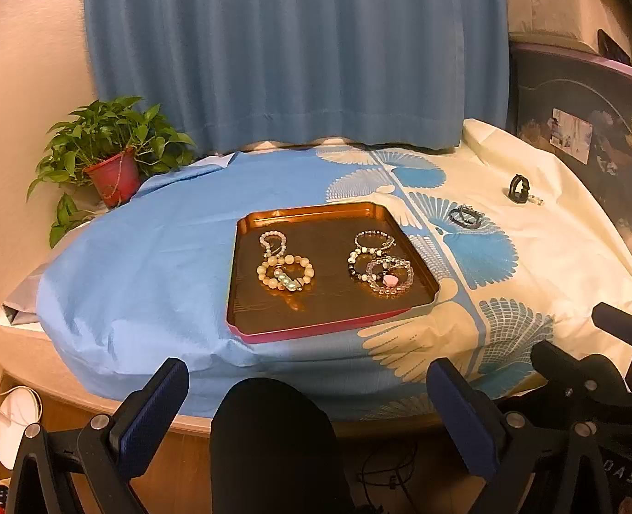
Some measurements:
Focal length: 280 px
Work out how far the surface at (303,371) is from the surface at (216,343).

approx. 0.102m

What's the z-distance of the surface at (485,311) from the camera?

approx. 0.298m

Depth-wise, the surface at (393,510) or the surface at (402,288): which comes first?

the surface at (402,288)

How distant is the surface at (402,288) from the surface at (485,311)?

approx. 0.111m

Depth estimate for the surface at (303,371), please.

approx. 0.299m

Straight-line distance, the surface at (248,479) to the surface at (393,510)?

approx. 0.559m

